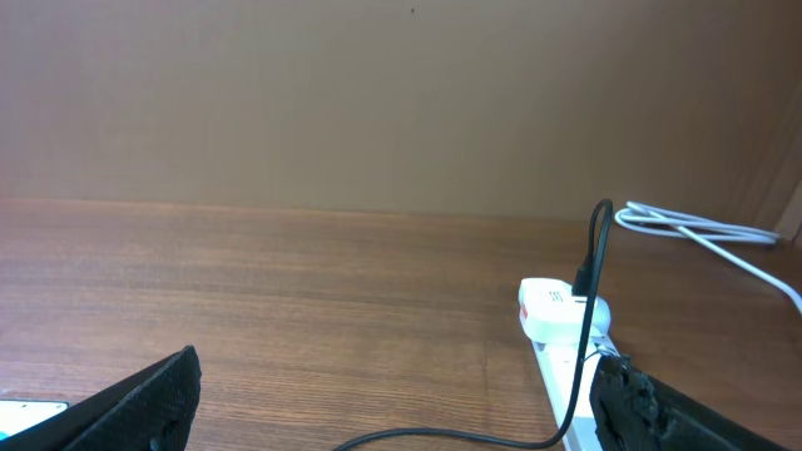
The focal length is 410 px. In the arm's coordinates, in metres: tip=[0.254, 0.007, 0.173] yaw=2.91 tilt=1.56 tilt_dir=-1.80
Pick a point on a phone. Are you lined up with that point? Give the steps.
Phone: pixel (23, 414)
Going straight down, the gripper lands: below the image
Offset right in the image ≈ -0.268 m
Offset up in the image ≈ 0.134 m
Image right, in the arm's axes = (cos(yaw), sin(yaw)) = (cos(2.91), sin(2.91)) = (-0.973, 0.230)
Image up, in the arm's axes = (-sin(yaw), cos(yaw)) = (-0.230, -0.973)
Move = offset right × image right + offset up × image up = -0.268 × (-0.973, 0.230) + 0.134 × (-0.230, -0.973) = (0.230, -0.192) m
Target = tip + move = (0.254, 0.007) + (0.230, -0.192) = (0.484, -0.185) m
Length of the move = √(0.230² + (-0.192)²) = 0.300 m
Lined up (within 0.02 m)? 0.300 ≥ 0.02, so no
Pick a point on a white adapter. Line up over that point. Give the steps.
White adapter: pixel (553, 308)
Going straight down, the gripper lands: below the image
Offset right in the image ≈ 0.133 m
Offset up in the image ≈ 0.205 m
Image right, in the arm's axes = (cos(yaw), sin(yaw)) = (cos(2.91), sin(2.91)) = (-0.973, 0.230)
Image up, in the arm's axes = (-sin(yaw), cos(yaw)) = (-0.230, -0.973)
Move = offset right × image right + offset up × image up = 0.133 × (-0.973, 0.230) + 0.205 × (-0.230, -0.973) = (-0.177, -0.169) m
Target = tip + move = (0.254, 0.007) + (-0.177, -0.169) = (0.077, -0.162) m
Length of the move = √((-0.177)² + (-0.169)²) = 0.245 m
Lined up already (within 0.02 m)? 0.245 ≥ 0.02, so no
